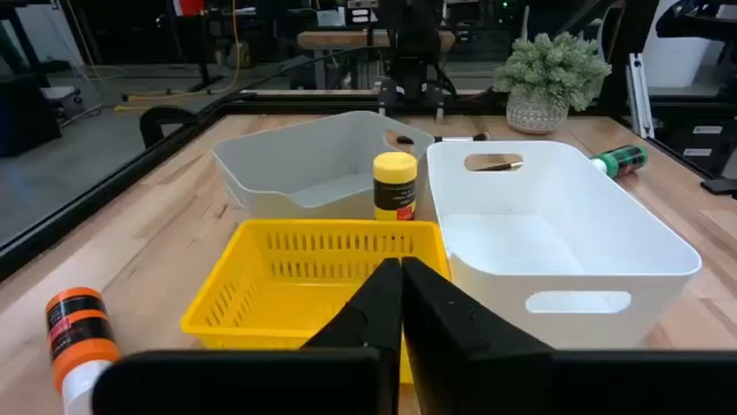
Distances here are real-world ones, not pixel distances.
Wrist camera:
Going straight from point column 68, row 152 to point column 456, row 283 covers 143.3 inches.
The scene depth at point column 89, row 372 is 8.4 inches.
Measured in 3D, the distance from point column 415, row 153 to point column 220, row 62 is 152.8 inches.
Point column 598, row 303 and point column 89, row 372 sit about 13.6 inches from each other.
Of point column 598, row 303 and point column 220, row 62, the camera is closer to point column 598, row 303.
From the lens, point column 68, row 152 is about 113.9 inches away.
Looking through the camera, point column 370, row 254 is about 11.7 inches away.
Measured from the camera, point column 456, row 283 is 8.8 inches away.
